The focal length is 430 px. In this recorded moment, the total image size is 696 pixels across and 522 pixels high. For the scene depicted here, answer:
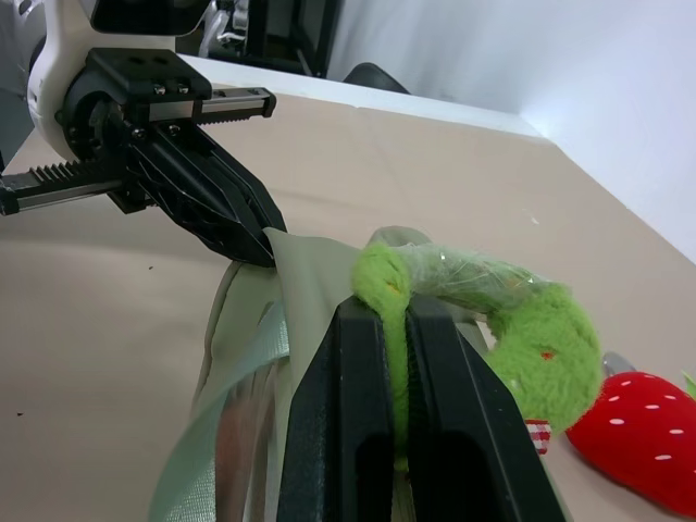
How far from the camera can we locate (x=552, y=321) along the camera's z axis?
0.103m

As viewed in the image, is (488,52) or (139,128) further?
(488,52)

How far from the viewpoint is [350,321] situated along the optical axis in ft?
0.249

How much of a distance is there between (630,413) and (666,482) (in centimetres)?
3.9

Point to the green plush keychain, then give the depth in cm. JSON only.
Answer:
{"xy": [548, 359], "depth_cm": 9.8}

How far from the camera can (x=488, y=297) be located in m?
0.107

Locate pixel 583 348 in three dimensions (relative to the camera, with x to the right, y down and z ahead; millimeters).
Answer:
(56, 20, 99)

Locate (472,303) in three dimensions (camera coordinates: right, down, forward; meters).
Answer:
(0.033, 0.011, 0.108)

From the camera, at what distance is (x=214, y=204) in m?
0.149

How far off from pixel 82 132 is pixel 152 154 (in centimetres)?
4.4

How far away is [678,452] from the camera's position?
24.0 cm

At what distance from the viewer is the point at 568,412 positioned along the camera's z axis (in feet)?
0.316

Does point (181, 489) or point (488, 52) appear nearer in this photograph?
point (181, 489)

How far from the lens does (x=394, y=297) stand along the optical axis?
8.4cm

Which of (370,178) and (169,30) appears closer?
(169,30)

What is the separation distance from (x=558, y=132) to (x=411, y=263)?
756 mm

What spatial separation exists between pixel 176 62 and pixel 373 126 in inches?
18.68

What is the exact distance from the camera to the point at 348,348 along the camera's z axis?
0.229 feet
